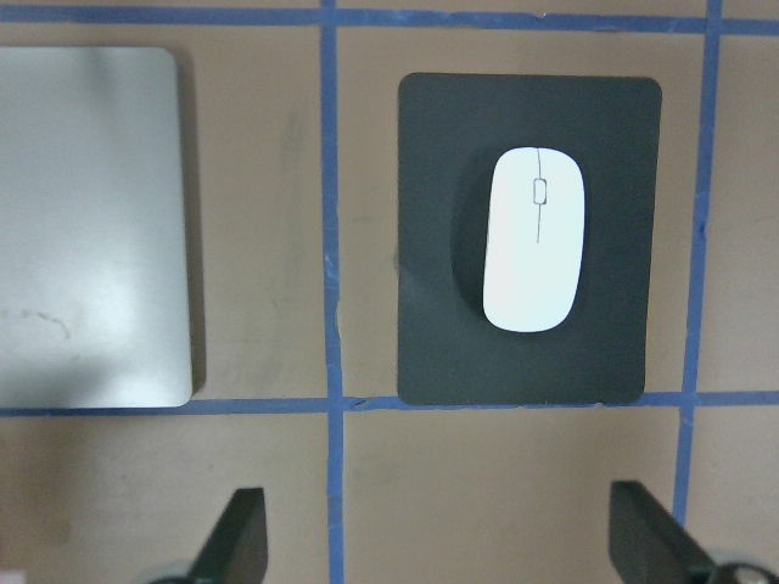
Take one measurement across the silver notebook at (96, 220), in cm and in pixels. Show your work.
True span ≈ 21.6 cm
Edge pixels: (96, 48), (96, 406)
Span in pixels = 406 - 48 = 358 px
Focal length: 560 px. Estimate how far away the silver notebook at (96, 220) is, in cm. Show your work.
Distance from the camera = focal length · true span / span in pixels = 560 · 21.6 / 358 = 33.8 cm
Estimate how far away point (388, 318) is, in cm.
36.1
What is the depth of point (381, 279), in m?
0.357
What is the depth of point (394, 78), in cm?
34.1
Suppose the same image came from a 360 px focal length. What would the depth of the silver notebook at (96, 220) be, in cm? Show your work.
Distance from the camera = focal length · true span / span in pixels = 360 · 21.6 / 358 = 21.7 cm
